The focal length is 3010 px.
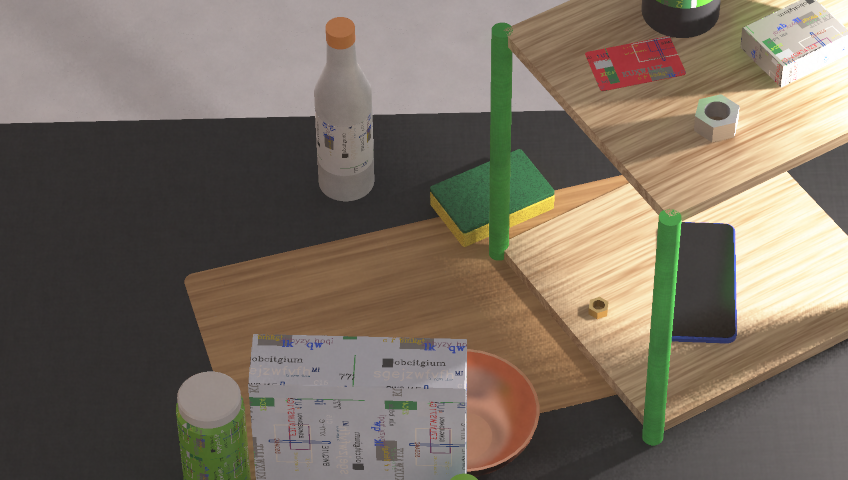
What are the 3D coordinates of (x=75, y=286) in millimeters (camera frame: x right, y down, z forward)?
(-364, 49, 3145)

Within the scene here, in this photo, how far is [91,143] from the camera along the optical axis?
328.0 centimetres

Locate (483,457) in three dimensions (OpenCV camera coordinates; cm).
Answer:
(5.9, 21.5, 298.6)

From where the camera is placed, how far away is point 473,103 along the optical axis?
170.09 inches

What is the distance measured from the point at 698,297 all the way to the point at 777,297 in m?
0.083

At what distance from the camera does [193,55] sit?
4.389m

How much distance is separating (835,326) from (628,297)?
214 millimetres

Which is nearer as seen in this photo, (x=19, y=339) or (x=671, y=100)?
(x=671, y=100)

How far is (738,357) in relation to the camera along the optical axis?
10.024 feet

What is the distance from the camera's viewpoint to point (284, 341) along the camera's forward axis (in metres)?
2.737

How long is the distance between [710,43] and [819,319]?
13.76 inches

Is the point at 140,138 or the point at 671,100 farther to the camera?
the point at 140,138

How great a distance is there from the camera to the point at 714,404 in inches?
119.31

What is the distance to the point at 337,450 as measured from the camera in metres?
2.774

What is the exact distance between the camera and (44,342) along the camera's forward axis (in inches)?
121.85

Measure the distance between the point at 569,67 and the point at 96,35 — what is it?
5.433ft

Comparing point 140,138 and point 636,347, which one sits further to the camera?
point 140,138

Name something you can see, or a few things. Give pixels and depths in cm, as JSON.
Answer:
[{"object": "nut", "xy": [598, 303], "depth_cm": 309.8}]
